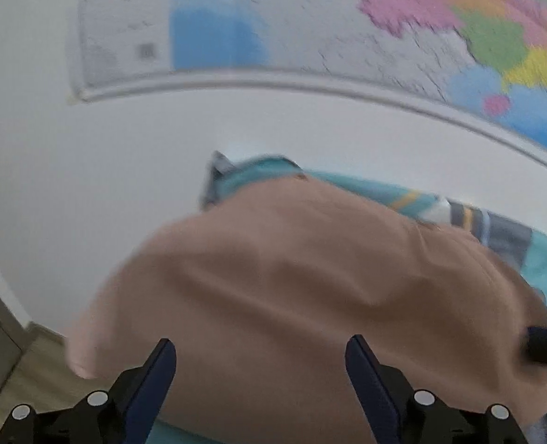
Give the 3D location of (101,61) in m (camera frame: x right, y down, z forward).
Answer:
(-0.207, -0.213, 0.276)

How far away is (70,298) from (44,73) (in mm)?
553

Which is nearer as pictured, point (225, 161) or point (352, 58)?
point (352, 58)

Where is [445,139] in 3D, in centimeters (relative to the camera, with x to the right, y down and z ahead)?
(18.5, -9.7, 26.7)

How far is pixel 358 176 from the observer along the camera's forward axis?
315 millimetres

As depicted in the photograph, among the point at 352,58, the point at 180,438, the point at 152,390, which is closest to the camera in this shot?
the point at 152,390

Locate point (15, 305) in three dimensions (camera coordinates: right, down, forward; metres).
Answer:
(-0.888, 0.244, 0.669)

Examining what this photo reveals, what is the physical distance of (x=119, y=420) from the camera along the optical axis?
5.8cm

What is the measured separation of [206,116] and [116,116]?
0.126 metres

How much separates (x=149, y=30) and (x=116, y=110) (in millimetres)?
114

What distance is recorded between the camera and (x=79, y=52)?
26.6 centimetres

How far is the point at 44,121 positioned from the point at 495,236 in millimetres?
644

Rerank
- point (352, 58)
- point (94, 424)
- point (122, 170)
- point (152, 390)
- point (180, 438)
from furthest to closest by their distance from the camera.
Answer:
point (122, 170), point (352, 58), point (180, 438), point (152, 390), point (94, 424)

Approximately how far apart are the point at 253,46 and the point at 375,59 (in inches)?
4.75

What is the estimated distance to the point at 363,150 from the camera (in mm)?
298

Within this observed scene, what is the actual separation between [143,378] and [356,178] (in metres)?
0.292

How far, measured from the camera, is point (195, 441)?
0.123m

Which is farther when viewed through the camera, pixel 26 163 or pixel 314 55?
pixel 26 163

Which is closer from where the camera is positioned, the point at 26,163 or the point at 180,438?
the point at 180,438

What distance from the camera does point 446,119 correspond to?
0.838 ft

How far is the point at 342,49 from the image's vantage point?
0.804 feet

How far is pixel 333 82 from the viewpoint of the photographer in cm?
26.6

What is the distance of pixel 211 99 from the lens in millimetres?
298
